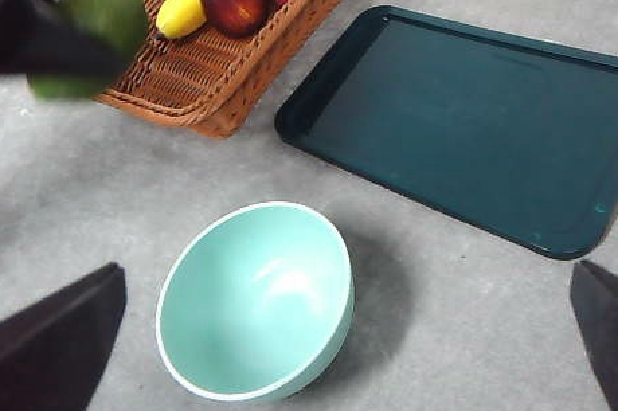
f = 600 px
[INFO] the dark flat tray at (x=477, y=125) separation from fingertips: 13.1 in.
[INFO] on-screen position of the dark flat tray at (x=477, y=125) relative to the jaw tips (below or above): Above.
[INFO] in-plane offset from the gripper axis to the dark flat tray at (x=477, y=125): 3.7 in right / 3.2 in down.
